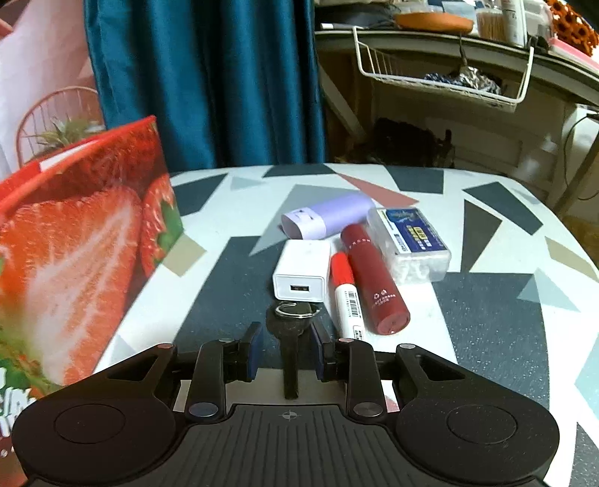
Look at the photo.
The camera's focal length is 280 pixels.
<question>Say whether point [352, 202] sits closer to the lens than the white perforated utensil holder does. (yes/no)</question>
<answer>The camera can't see the white perforated utensil holder from here.</answer>
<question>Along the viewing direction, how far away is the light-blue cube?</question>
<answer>This photo doesn't show any light-blue cube.</answer>
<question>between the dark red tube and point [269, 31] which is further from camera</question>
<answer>point [269, 31]</answer>
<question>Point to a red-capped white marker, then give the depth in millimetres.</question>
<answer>[346, 295], 180 mm</answer>
